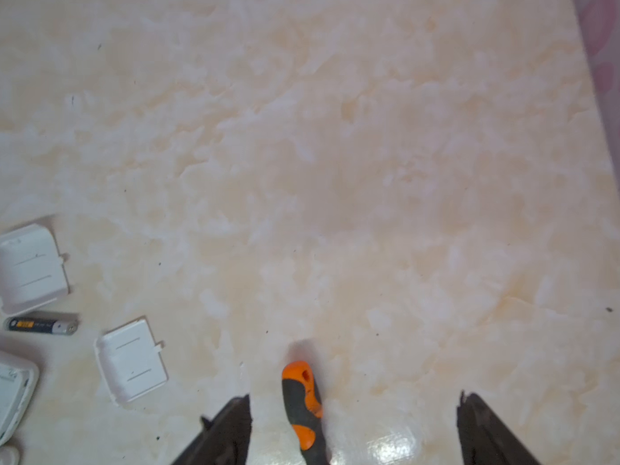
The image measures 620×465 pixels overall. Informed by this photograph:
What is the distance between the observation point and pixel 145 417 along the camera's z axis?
232 millimetres

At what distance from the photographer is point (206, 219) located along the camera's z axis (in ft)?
0.831

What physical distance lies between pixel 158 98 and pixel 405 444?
0.329 m

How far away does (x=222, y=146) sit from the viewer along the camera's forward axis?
262 mm

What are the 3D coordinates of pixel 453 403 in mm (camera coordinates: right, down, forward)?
(115, 129, 222)

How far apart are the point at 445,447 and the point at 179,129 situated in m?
0.321

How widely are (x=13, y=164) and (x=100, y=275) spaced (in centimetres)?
10.6

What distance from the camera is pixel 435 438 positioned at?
8.62 inches

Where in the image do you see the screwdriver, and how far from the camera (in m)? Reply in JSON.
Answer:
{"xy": [305, 418], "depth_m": 0.206}

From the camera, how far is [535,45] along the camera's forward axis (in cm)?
26.6

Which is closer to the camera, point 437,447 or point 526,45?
point 437,447

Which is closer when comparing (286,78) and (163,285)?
(163,285)

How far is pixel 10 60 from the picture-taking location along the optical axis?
0.279 m

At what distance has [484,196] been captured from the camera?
24.6 centimetres

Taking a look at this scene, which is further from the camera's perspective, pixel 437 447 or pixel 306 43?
pixel 306 43

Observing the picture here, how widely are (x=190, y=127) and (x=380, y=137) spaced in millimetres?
159

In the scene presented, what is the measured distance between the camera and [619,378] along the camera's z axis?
217mm

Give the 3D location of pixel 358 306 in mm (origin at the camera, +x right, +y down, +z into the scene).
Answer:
(41, 56, 237)
